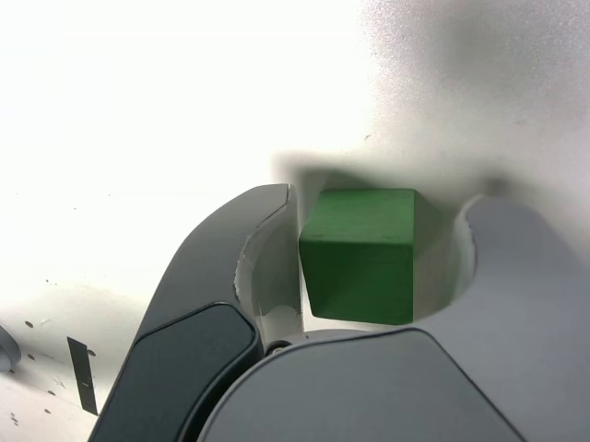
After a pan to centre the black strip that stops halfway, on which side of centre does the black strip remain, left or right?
left

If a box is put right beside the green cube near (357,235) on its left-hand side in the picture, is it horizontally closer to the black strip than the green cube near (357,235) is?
yes

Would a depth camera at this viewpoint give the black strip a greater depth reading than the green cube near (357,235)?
yes

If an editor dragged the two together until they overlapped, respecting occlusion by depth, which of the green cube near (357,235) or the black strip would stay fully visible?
the green cube

